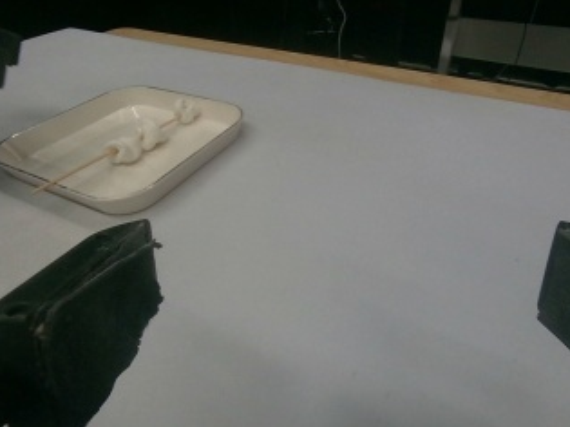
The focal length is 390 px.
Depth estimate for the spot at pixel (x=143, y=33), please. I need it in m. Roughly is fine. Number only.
0.68
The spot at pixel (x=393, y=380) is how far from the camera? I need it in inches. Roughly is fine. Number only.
6
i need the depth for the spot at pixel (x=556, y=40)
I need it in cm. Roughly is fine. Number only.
138
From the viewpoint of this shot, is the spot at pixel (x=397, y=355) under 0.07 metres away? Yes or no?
no
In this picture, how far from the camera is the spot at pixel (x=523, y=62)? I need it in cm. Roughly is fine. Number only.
148
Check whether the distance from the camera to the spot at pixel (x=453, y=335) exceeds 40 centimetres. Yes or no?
no
